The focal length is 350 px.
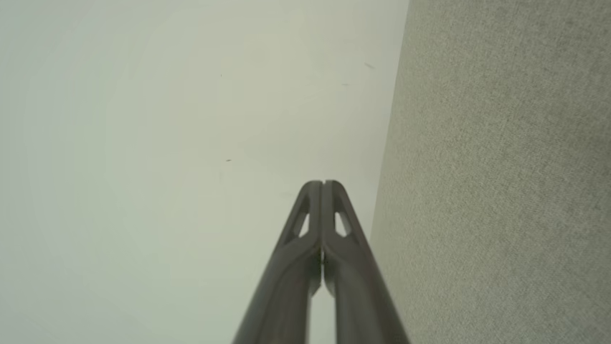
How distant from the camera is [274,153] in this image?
58.6cm

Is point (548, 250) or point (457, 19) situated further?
point (457, 19)

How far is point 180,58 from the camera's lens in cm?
50.2

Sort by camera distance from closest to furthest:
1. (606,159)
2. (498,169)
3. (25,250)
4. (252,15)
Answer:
(606,159) → (498,169) → (252,15) → (25,250)

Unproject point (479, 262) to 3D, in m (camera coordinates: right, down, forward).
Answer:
(0.108, 0.056, 0.215)

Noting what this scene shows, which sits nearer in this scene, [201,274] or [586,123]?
[586,123]

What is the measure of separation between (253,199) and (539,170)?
0.508m

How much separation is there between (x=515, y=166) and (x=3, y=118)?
2.139ft

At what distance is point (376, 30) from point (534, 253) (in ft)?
1.367

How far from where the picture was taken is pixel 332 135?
1.895ft

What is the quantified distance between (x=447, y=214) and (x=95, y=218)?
583 mm

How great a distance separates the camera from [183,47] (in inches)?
19.50

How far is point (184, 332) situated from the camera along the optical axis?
0.763 m

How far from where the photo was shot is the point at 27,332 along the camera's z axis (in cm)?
73.5

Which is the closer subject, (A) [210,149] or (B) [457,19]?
(B) [457,19]

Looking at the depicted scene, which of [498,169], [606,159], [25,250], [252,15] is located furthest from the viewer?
[25,250]

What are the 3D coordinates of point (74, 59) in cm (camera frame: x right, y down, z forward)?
(-31.6, -15.3, 49.2)

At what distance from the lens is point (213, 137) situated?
1.851ft

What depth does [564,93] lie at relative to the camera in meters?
0.143

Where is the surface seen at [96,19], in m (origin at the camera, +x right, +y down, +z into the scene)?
(-0.275, -0.200, 0.469)

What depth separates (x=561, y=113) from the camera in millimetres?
145

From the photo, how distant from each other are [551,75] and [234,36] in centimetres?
43.0

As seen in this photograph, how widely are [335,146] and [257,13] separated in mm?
236
